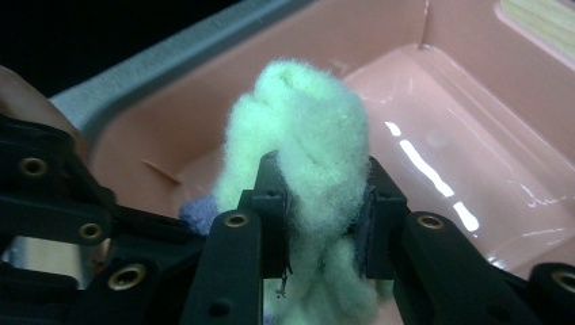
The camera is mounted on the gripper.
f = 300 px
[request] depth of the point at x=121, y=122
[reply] 18.7 cm
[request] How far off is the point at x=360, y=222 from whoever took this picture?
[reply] 8.3 cm
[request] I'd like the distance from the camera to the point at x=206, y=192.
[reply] 23.5 cm
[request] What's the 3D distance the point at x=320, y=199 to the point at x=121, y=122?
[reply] 16.2 cm
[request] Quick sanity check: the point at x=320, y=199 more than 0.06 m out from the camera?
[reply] Yep
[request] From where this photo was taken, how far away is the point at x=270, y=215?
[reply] 7.5 cm
